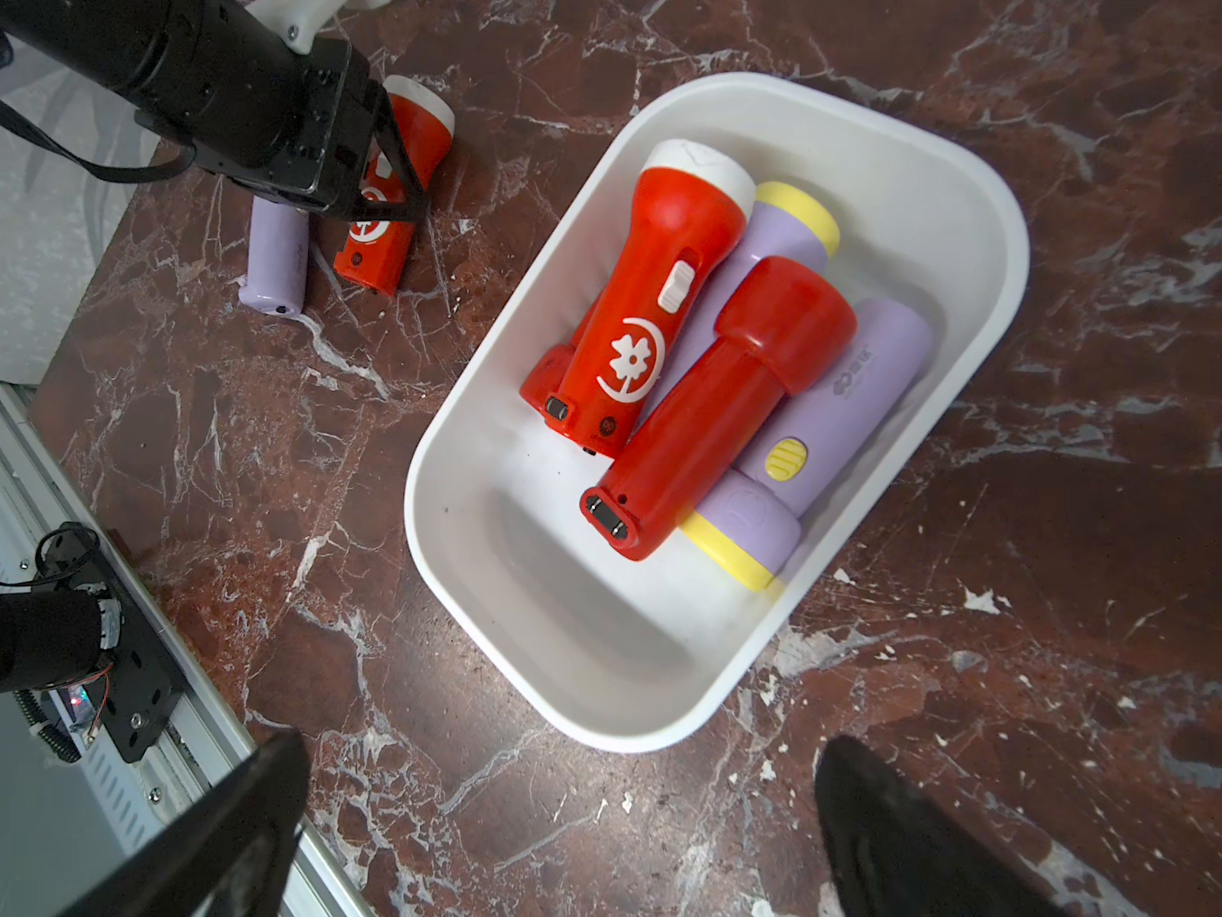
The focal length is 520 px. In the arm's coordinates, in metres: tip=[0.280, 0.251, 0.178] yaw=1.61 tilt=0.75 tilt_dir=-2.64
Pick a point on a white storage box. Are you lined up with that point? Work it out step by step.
White storage box: at (557, 620)
Spot straight below the gripper: (690, 643)
Error right in the picture: about -0.066 m
Error up in the picture: about 0.008 m
Picture right, in the arm's axes = (cos(yaw), sin(yaw)) = (cos(1.61), sin(1.61)) = (-0.039, 0.999)
Picture up, in the arm's axes = (-sin(yaw), cos(yaw)) = (-0.999, -0.039)
Move = error right * picture right + error up * picture up = -0.066 * (-0.039, 0.999) + 0.008 * (-0.999, -0.039) = (-0.005, -0.066) m
Goal = tip + move = (0.280, 0.251) + (-0.005, -0.066) = (0.275, 0.185) m
Length of the move = sqrt((-0.005)^2 + (-0.066)^2) = 0.066 m
Lined up (within 0.02 m)? 0.066 >= 0.02, so no
